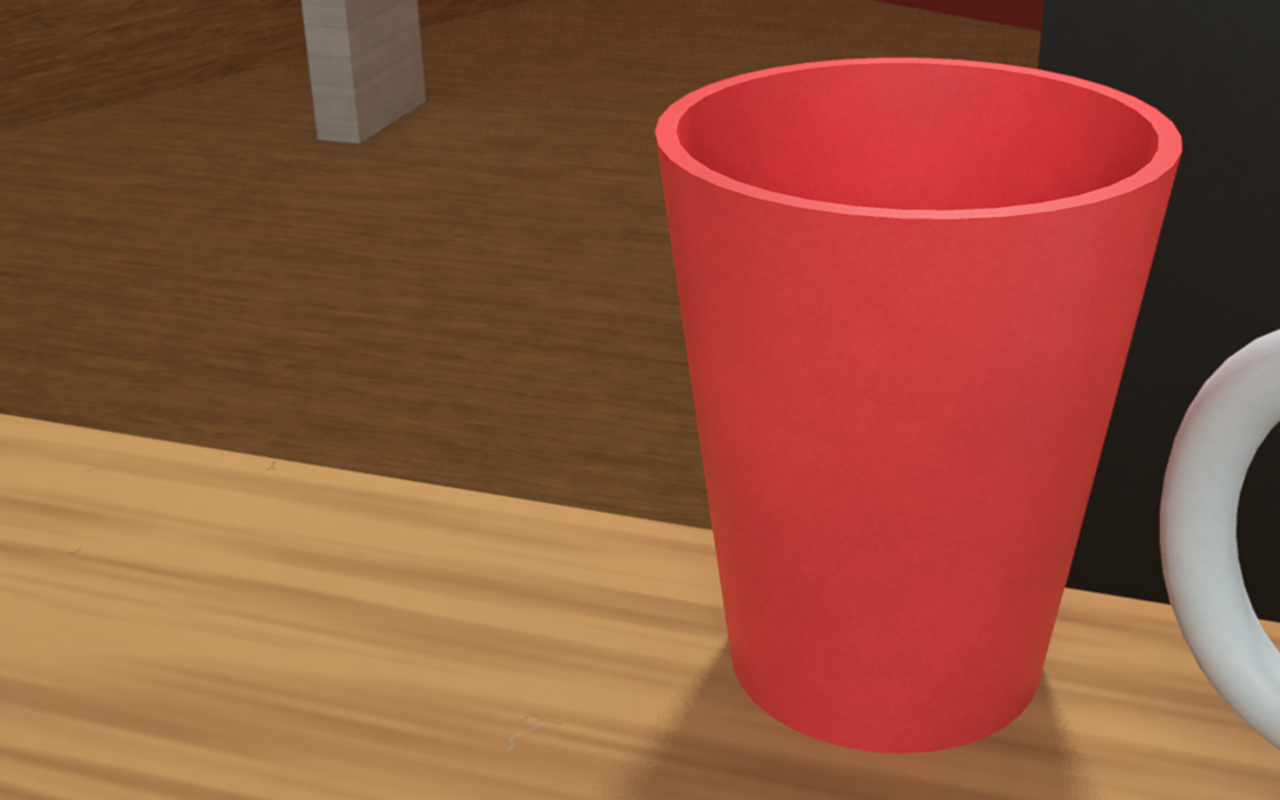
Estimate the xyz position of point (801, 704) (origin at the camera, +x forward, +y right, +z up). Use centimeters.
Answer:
(25.2, 2.5, -4.7)

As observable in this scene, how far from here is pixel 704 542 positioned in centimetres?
30.6

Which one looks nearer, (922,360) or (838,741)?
(922,360)

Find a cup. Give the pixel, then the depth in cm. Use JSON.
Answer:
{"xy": [905, 370], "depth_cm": 21.2}

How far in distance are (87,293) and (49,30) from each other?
103.7 centimetres

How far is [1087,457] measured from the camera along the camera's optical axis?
0.766 ft

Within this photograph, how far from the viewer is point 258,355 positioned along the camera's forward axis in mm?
2353

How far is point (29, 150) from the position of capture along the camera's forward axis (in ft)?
10.606

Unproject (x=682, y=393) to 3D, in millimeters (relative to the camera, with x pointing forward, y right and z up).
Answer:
(2213, 58, 9)

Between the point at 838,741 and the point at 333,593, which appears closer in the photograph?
the point at 838,741

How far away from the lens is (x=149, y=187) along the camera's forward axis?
3018 millimetres

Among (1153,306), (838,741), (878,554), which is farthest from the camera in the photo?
(1153,306)

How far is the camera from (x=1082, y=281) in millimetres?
209

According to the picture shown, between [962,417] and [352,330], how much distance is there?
89.00 inches

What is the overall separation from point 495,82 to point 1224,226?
2402 millimetres

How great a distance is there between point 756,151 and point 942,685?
0.289 ft

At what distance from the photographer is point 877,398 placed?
21.5 centimetres

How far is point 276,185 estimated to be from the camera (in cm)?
301.2
